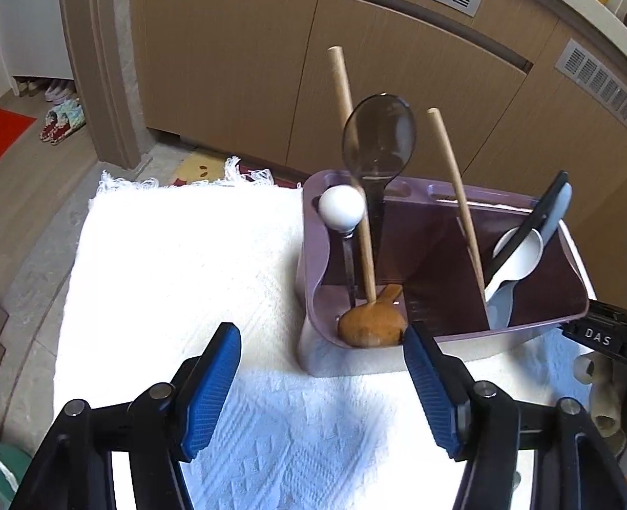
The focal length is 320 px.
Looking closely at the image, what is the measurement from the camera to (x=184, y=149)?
97.8 centimetres

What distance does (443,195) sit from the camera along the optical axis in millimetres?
182

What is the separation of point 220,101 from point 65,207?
0.611m

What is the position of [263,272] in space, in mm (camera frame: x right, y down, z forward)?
(-39, 14, 243)

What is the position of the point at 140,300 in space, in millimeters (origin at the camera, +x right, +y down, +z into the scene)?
(-131, 35, 212)

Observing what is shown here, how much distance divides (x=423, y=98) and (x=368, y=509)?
27.10 inches

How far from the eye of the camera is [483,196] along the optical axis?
0.612 ft

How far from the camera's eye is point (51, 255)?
0.694 meters

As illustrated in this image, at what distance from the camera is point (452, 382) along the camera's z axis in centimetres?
7.6

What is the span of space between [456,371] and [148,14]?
2.973 ft

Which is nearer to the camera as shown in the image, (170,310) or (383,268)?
(170,310)

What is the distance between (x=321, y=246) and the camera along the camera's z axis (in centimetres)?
14.4

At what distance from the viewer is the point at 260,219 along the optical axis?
0.267 metres

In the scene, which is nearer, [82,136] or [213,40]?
[213,40]

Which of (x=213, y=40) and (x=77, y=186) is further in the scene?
(x=77, y=186)

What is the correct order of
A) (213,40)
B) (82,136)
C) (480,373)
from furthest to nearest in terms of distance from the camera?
(82,136) > (213,40) > (480,373)

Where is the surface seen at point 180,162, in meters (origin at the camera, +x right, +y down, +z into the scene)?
(-0.441, -0.303, 0.947)

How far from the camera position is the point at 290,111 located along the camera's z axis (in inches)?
28.30

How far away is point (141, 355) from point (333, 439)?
14.5 cm

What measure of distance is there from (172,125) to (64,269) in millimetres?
545

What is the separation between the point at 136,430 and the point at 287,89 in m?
0.744

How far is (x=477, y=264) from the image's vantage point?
0.567 feet

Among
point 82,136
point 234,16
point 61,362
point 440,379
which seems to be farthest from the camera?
point 82,136
